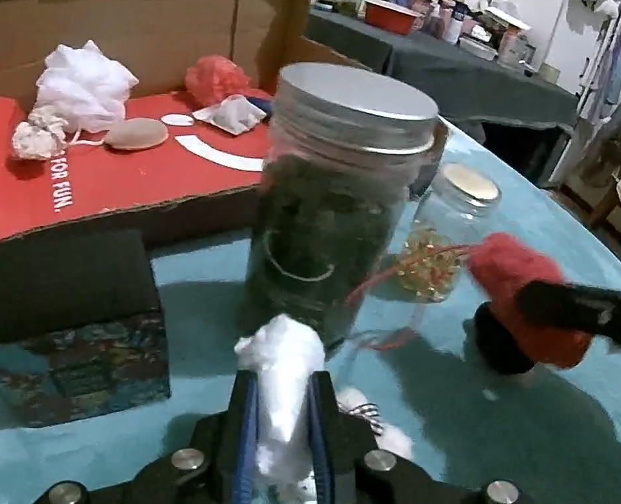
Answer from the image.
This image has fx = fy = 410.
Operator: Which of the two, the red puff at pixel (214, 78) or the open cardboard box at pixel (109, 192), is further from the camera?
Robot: The red puff, I'd say.
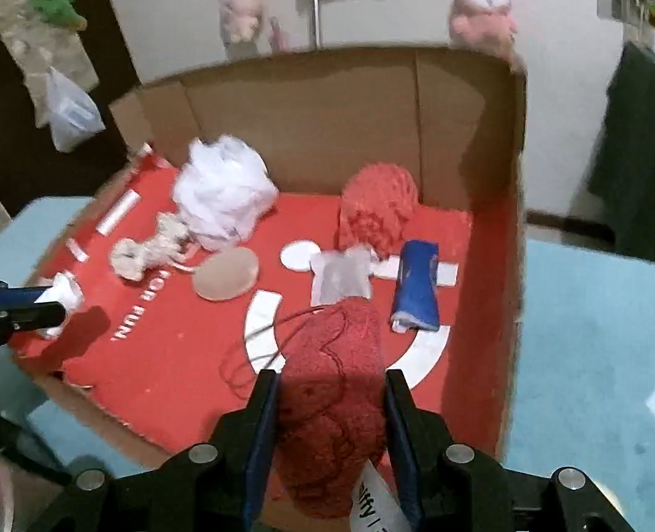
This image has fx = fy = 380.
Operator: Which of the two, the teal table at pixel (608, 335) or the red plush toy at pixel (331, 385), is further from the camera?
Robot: The teal table, I'd say.
